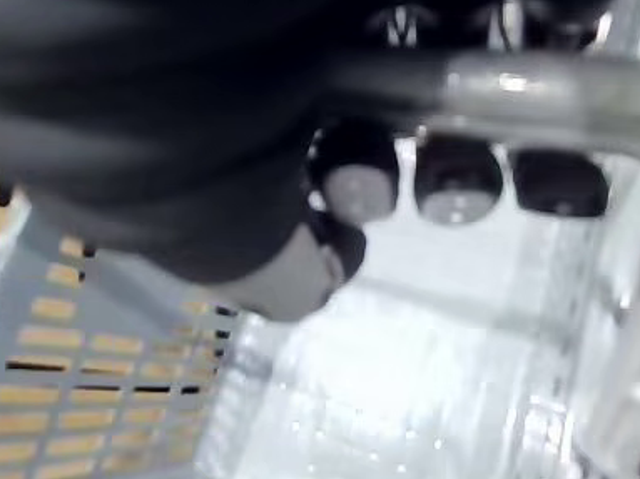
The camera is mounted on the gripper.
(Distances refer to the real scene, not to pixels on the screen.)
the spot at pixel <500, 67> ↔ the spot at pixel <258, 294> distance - 5.8cm
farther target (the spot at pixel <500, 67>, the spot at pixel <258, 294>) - the spot at pixel <258, 294>
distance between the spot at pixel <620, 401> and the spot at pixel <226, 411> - 32.1cm
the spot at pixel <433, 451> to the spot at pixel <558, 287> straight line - 13.2cm
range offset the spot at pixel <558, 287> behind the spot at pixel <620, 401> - 21.5cm
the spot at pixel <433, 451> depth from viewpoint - 32.4cm
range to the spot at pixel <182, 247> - 7.4cm
